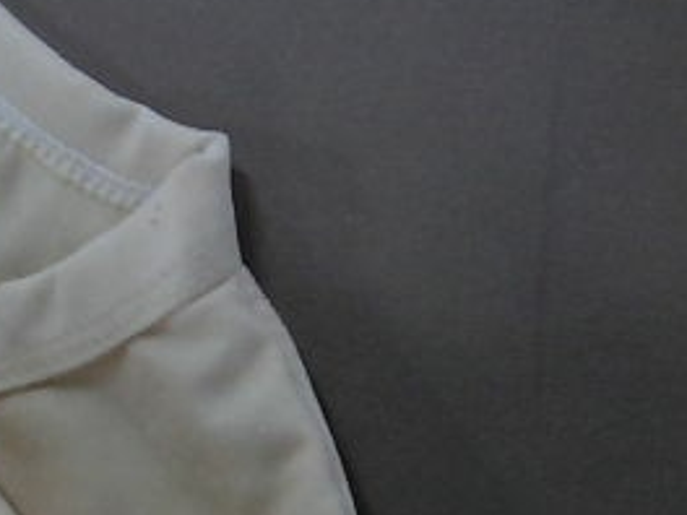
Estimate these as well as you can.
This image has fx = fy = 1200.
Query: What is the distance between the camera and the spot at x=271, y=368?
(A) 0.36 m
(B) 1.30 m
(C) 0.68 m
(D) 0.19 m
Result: (D) 0.19 m
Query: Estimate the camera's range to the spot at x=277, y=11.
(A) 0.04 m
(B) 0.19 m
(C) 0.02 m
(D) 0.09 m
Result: (B) 0.19 m
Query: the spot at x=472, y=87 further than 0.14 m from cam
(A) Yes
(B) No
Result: (A) Yes
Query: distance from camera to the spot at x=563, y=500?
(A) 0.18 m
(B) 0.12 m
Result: (A) 0.18 m
